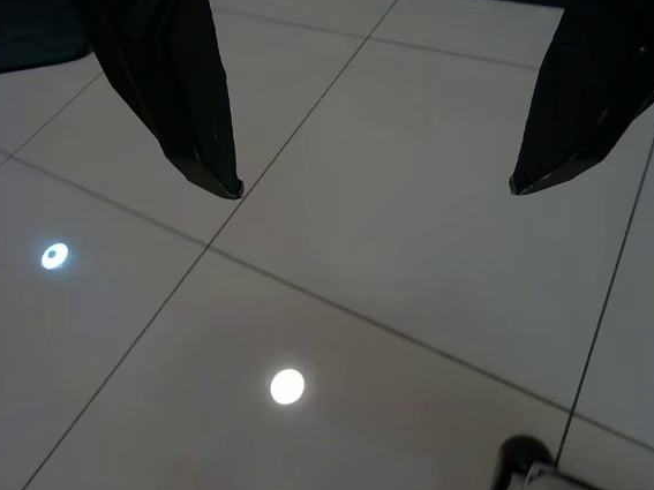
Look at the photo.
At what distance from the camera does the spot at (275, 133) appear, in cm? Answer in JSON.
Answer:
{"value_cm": 84.7}
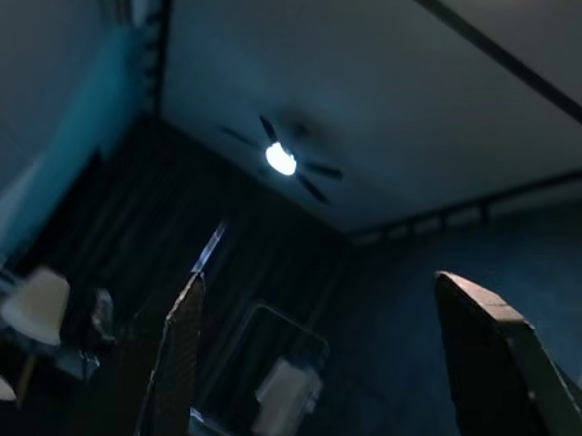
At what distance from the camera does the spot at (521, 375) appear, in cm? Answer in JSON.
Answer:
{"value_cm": 7.3}
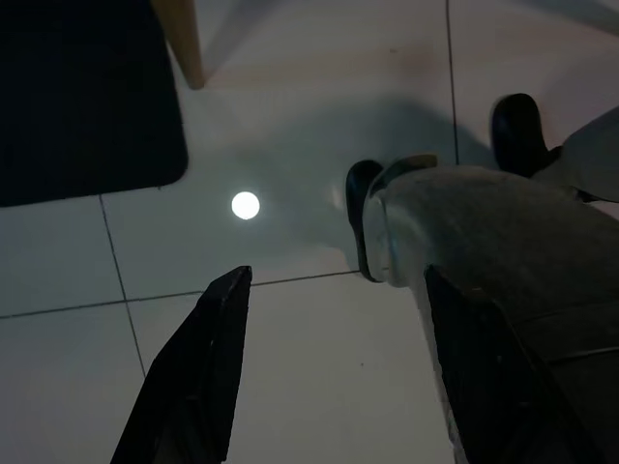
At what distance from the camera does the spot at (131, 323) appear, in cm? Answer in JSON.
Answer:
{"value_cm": 62.7}
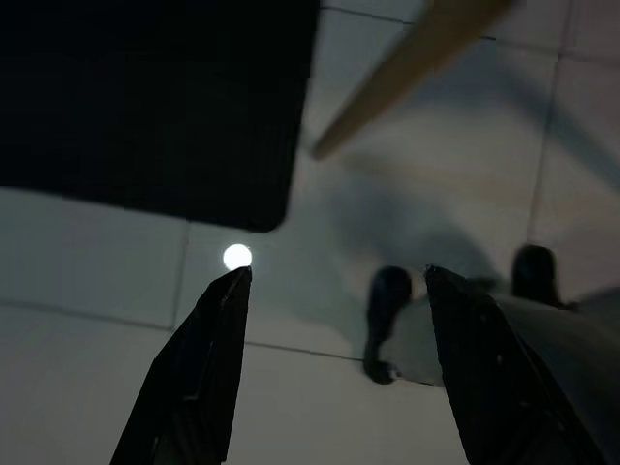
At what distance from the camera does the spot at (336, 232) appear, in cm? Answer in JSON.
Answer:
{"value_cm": 61.8}
